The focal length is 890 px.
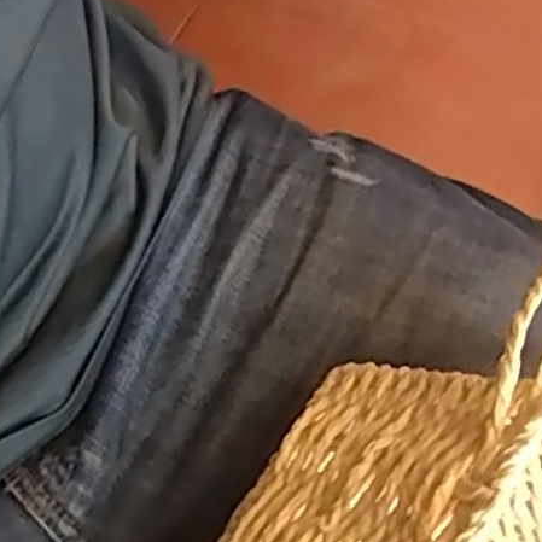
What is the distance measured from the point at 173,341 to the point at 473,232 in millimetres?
136

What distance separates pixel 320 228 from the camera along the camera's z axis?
15.26 inches

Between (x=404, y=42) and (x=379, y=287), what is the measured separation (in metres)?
0.682

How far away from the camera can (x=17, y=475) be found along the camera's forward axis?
0.341 meters

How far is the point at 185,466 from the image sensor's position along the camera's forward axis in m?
0.362

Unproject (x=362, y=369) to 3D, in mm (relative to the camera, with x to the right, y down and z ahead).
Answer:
(34, 36, 327)

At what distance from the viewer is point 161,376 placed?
362mm

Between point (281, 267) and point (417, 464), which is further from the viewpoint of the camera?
point (281, 267)

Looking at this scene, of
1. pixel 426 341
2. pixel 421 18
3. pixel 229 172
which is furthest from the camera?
pixel 421 18

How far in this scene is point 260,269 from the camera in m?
0.388

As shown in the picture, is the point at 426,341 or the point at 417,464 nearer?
the point at 417,464

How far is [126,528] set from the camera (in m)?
0.360

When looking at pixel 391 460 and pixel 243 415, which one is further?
pixel 243 415

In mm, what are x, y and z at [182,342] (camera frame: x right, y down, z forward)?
(-36, 29, 370)

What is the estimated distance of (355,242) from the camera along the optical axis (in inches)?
15.01

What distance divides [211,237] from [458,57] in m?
0.655

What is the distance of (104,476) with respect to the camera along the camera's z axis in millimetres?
341

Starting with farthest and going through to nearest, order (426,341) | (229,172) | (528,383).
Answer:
(229,172), (426,341), (528,383)

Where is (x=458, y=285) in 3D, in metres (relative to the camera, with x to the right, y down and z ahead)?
(0.077, 0.006, 0.365)

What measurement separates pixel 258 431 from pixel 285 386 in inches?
0.82

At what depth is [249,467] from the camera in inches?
14.34

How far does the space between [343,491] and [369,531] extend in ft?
0.064

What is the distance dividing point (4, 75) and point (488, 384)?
184 mm
